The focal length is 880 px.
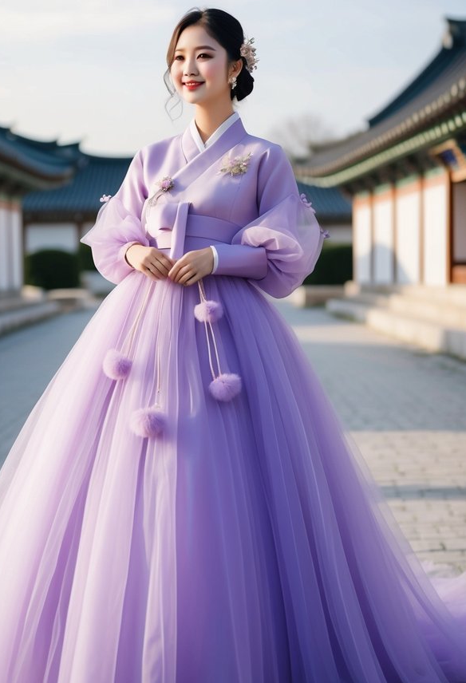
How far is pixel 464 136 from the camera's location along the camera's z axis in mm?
13890

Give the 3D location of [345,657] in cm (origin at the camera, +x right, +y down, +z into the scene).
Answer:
(30, 85, 242)

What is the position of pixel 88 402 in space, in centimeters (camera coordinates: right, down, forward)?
(-41, 17, 249)

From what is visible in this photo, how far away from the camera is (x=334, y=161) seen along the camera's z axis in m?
22.7

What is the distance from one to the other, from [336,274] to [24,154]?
10.6 metres

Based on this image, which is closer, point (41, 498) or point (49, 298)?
point (41, 498)

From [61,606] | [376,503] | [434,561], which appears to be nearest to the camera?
[61,606]

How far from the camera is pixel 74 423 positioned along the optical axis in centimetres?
246

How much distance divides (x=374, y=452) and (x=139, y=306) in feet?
13.4

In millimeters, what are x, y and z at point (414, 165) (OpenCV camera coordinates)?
(3699, -3590, 17843)

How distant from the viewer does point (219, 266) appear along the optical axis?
101 inches

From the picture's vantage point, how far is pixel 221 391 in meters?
2.40

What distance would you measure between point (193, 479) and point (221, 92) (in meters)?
1.24

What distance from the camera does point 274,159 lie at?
269 centimetres

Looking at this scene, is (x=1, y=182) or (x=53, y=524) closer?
(x=53, y=524)

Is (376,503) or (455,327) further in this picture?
(455,327)

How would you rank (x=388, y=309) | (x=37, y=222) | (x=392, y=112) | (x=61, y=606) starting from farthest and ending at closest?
(x=37, y=222)
(x=392, y=112)
(x=388, y=309)
(x=61, y=606)

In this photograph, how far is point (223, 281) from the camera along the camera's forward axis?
8.76 ft

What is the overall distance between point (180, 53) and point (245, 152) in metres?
0.39

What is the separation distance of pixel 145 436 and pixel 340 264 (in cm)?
2577

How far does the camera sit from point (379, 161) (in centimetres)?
1896

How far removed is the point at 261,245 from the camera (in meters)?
2.64

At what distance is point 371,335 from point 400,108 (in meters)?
10.1
